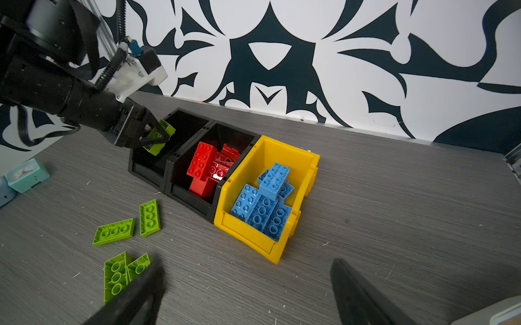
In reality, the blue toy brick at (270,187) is 3 centimeters wide.
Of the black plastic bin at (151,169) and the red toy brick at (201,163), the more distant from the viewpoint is the black plastic bin.
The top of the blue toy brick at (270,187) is 8 centimeters above the table.
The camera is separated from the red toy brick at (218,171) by 36 centimeters.
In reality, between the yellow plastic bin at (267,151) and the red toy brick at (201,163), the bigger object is the yellow plastic bin.
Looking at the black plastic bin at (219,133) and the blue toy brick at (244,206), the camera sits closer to the blue toy brick.
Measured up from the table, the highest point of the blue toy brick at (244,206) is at 5 centimeters.
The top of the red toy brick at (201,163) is 10 centimeters above the table.
